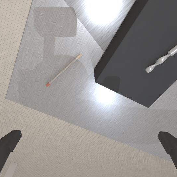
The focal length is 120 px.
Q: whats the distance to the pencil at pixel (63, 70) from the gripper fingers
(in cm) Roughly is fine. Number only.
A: 22
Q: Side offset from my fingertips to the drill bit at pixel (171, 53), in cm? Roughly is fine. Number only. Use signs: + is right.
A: 13
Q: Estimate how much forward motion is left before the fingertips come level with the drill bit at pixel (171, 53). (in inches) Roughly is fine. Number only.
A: 6
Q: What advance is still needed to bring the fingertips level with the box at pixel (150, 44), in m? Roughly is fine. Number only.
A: 0.15
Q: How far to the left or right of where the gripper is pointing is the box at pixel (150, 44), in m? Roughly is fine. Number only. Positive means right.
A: 0.10
